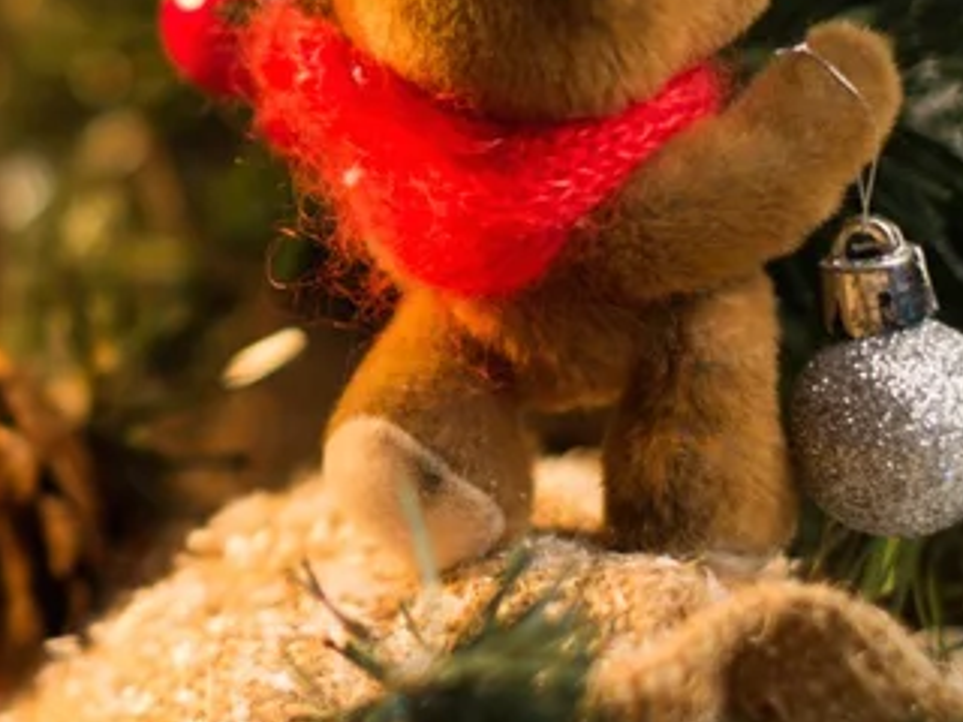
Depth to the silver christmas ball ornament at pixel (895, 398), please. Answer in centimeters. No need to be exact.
42 cm
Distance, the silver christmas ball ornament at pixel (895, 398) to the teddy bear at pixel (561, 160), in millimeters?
52 mm
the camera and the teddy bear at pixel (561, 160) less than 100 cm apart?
Yes
